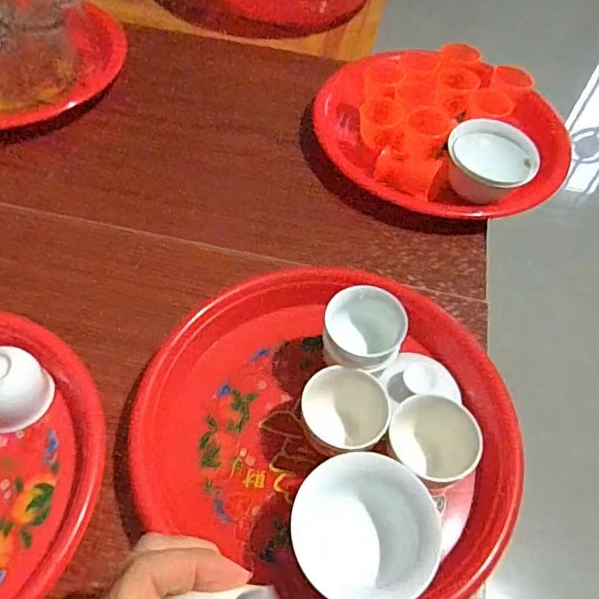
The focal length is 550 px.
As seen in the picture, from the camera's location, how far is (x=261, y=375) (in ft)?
1.362

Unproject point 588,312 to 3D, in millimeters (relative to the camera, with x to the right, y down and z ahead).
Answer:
(869, 40, 1647)

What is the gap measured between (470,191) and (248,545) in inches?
14.30

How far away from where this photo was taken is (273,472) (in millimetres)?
373

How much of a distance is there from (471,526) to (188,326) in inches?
9.41

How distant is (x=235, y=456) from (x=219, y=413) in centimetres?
3.3

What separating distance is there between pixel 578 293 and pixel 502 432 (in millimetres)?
1492

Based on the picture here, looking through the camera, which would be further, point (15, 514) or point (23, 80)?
point (23, 80)

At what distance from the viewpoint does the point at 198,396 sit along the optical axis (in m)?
0.403

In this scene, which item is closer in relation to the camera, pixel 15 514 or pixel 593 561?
pixel 15 514

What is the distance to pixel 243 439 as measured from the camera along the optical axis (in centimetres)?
38.5

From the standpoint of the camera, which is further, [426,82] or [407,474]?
[426,82]

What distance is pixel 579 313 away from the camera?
165.8 cm

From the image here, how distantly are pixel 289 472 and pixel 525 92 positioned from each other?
441 millimetres

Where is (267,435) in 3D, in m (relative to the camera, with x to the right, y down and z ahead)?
(-0.023, 0.096, 0.388)

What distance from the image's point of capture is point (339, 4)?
2.673ft

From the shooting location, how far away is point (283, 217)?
0.546m

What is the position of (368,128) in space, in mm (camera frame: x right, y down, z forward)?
(66, -165, 529)

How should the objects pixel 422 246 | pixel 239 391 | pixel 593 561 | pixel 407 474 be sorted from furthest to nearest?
1. pixel 593 561
2. pixel 422 246
3. pixel 239 391
4. pixel 407 474

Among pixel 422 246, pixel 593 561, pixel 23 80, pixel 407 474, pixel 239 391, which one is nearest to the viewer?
pixel 407 474

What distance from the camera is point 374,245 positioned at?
512 millimetres

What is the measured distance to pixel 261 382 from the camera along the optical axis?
16.17 inches

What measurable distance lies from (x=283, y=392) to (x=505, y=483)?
163mm
